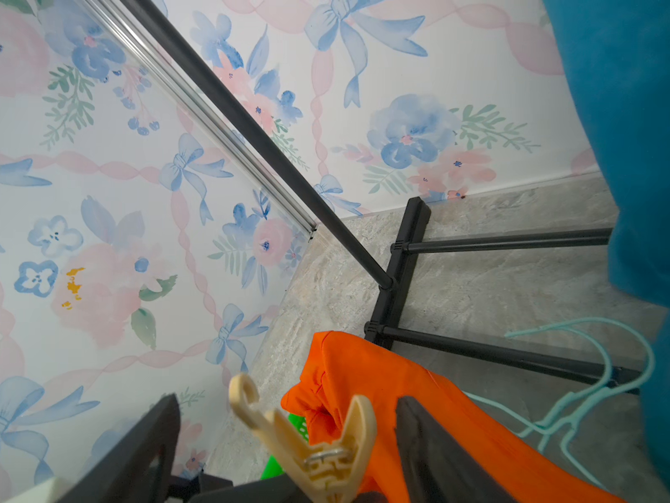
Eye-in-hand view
Measured from the camera, the farther of the point at (625, 196) and the point at (291, 33) is the point at (291, 33).
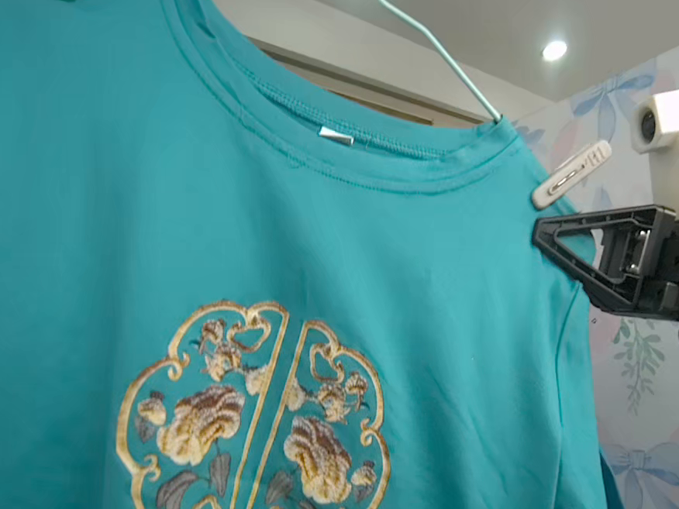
Measured from the camera, the farther of the point at (584, 129) and the point at (19, 67) is the point at (584, 129).
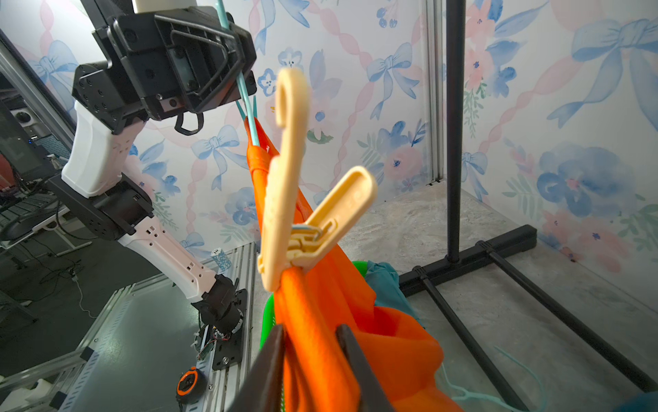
Measured from the camera, the farther of the point at (355, 29) and the point at (157, 309) is the point at (157, 309).
